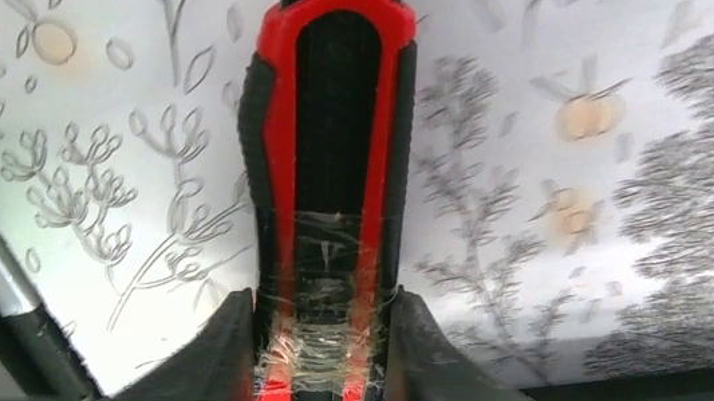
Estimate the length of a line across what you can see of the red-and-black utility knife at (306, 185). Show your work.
Real span ≈ 3.1 cm
Edge pixels: (250, 182), (405, 192)
Span in pixels = √((405 − 250)² + (192 − 182)²) = 155 px
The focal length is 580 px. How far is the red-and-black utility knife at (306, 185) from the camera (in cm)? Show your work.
Distance = focal length × real span / span in pixels = 580 × 3.1 / 155 = 11.6 cm
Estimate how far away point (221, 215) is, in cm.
14.8
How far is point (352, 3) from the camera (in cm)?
9.6
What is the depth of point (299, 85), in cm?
10.5
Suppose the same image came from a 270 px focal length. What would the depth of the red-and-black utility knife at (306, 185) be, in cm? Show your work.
Distance = focal length × real span / span in pixels = 270 × 3.1 / 155 = 5.4 cm
